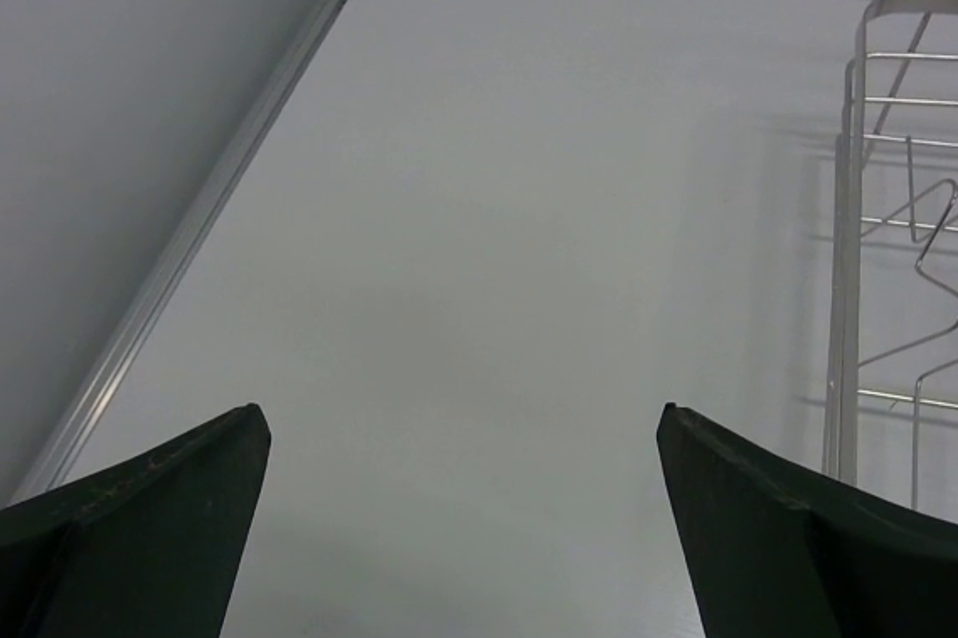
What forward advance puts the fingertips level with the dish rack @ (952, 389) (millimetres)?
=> 126 millimetres
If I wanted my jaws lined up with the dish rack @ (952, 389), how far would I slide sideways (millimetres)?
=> right 261 millimetres
